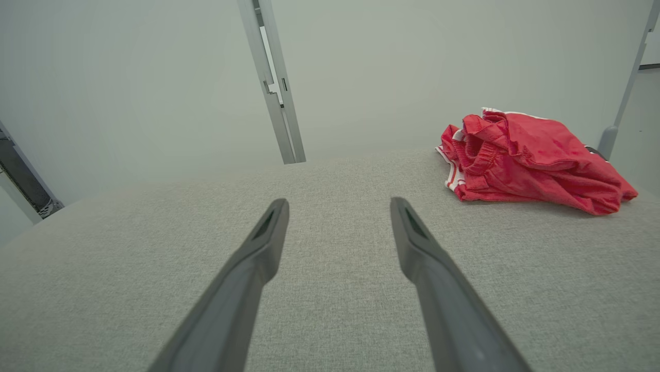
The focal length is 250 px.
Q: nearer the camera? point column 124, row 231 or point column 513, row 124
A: point column 513, row 124
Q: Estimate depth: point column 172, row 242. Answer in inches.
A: 13.1 in
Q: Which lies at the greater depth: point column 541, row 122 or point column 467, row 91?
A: point column 467, row 91
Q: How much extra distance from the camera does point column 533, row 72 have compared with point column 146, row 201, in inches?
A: 8.3 in
